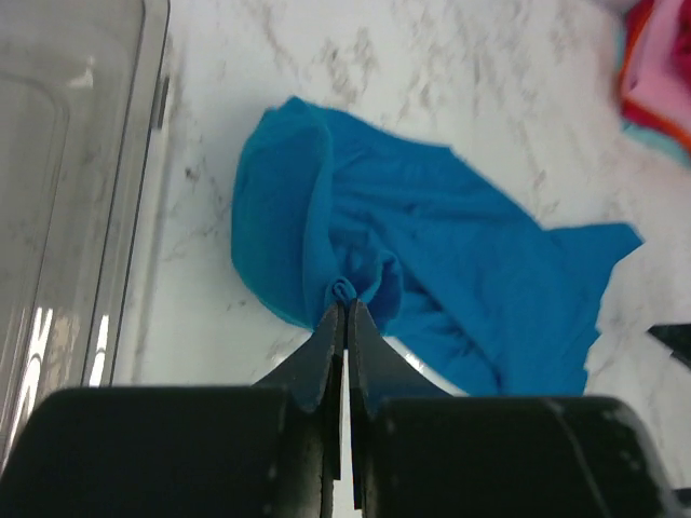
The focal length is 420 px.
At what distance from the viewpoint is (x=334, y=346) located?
10.1cm

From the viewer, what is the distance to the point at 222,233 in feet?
1.133

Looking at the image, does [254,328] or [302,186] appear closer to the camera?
[302,186]

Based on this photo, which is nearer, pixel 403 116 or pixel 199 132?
pixel 199 132

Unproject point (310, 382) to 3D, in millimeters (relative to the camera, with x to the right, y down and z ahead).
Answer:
(-8, 23, 80)

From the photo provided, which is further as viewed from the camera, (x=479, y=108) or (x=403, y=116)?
(x=479, y=108)

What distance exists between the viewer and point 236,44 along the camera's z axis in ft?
1.229

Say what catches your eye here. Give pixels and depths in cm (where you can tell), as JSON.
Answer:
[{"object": "blue t-shirt", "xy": [432, 243], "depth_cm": 41.5}, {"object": "clear bin", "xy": [65, 162]}]

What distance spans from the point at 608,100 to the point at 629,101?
0.030 m

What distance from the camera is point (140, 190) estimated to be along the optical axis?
32.2cm

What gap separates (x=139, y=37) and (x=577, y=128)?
1.763 ft

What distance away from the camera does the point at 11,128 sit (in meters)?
0.291

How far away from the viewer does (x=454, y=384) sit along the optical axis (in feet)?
1.365

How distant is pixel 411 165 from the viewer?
0.420 meters

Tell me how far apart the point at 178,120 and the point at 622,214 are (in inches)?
23.00

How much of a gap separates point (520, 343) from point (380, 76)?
322 mm

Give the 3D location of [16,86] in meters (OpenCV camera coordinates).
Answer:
(-0.237, -0.123, 0.296)

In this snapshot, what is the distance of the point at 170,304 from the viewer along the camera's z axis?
32.0 cm
